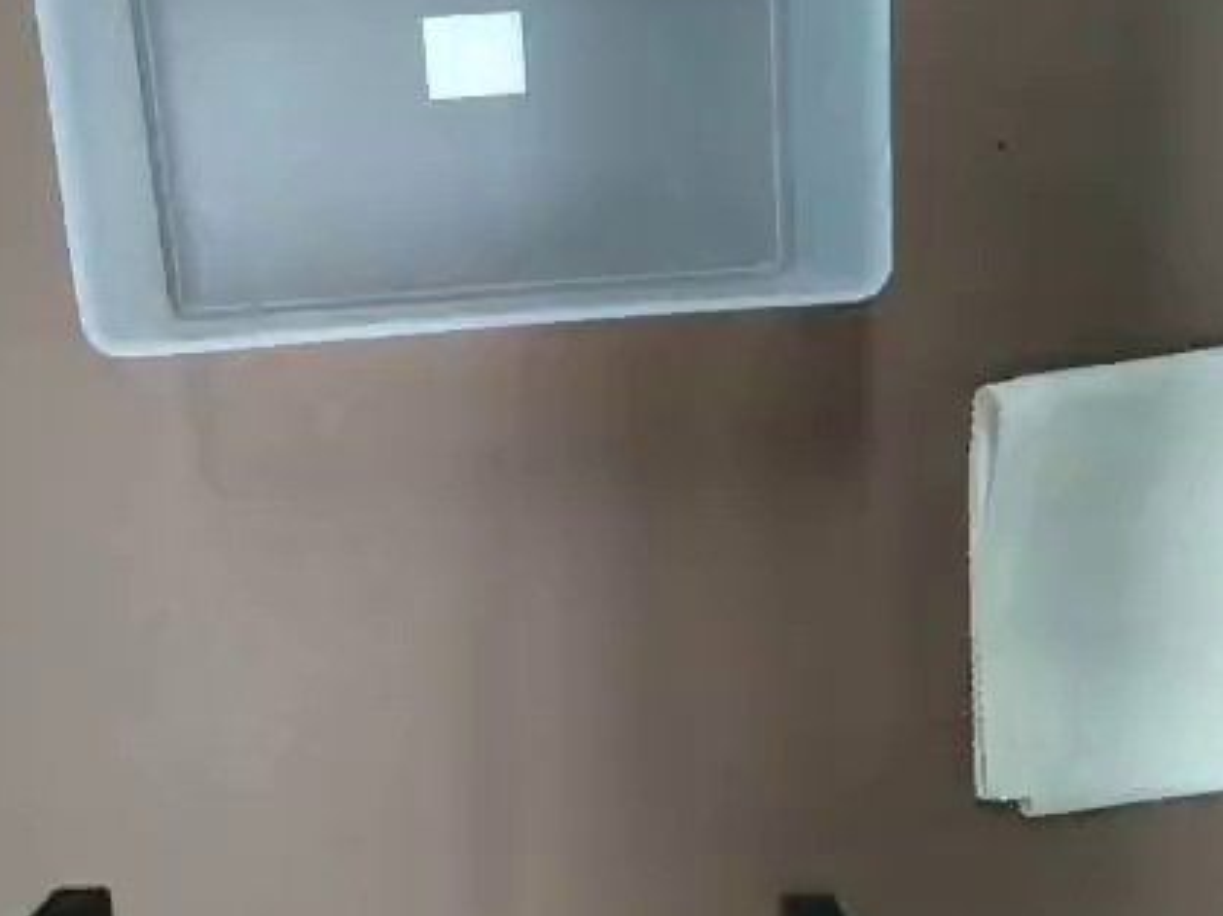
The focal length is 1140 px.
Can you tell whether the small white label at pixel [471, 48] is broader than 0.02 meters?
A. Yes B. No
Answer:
A. Yes
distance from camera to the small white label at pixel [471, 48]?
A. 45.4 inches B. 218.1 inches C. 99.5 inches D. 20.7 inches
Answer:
D. 20.7 inches
